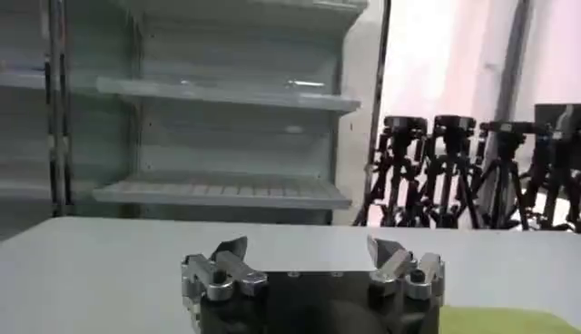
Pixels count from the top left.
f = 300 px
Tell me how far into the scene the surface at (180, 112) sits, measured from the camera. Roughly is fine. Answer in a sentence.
As far as I can tell, the surface at (180, 112) is 134 cm from the camera.
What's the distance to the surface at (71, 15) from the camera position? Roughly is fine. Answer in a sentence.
The picture puts the surface at (71, 15) at a depth of 86 cm.
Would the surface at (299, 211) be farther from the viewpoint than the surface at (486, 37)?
no
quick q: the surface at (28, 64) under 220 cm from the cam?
yes
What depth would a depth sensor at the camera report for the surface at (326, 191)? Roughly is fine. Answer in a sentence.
The surface at (326, 191) appears at a camera distance of 120 cm.
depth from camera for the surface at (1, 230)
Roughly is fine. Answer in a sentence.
In this image, the depth of the surface at (1, 230) is roughly 128 cm.
